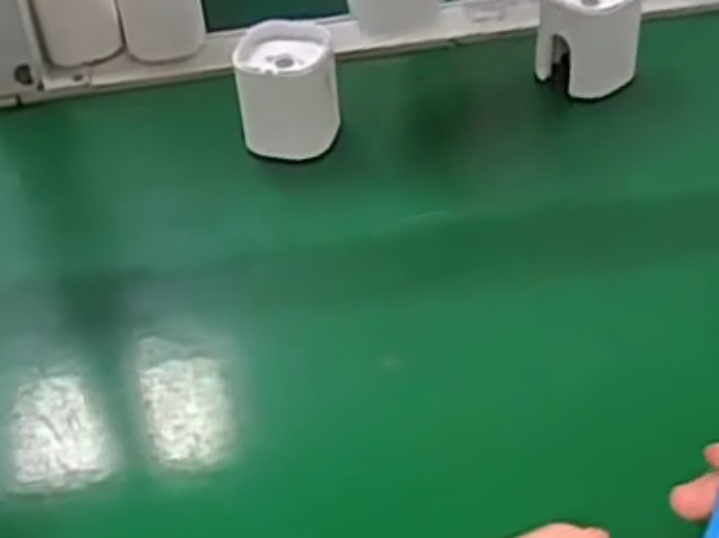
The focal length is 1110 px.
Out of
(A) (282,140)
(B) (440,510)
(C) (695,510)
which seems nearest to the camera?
(C) (695,510)

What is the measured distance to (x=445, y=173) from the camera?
0.73 meters

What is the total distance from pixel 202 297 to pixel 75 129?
146 mm

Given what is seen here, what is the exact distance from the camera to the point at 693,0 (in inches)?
31.60

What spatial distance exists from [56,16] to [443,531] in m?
0.43

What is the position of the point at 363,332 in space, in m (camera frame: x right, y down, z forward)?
(0.002, 0.040, 0.723)

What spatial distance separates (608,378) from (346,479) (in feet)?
0.65

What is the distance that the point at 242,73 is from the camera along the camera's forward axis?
0.64 meters

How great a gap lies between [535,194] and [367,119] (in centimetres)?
13.4

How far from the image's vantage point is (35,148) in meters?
0.71

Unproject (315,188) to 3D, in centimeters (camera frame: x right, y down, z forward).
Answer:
(-2.8, -5.1, 70.0)

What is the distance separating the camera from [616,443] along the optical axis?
0.78 meters

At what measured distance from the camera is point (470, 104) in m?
0.72

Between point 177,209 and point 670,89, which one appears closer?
point 177,209

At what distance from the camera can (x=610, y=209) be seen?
0.77m

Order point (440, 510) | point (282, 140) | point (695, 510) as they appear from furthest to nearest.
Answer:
point (440, 510) > point (282, 140) > point (695, 510)

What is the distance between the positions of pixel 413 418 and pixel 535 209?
16.2 centimetres

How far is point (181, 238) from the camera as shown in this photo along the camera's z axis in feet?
2.23

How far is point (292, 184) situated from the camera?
0.70 m

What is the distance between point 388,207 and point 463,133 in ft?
0.23

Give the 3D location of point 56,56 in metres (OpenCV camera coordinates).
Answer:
(-0.206, -0.145, 0.741)

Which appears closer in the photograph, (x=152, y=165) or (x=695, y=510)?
(x=695, y=510)

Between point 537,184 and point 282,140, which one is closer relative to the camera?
point 282,140
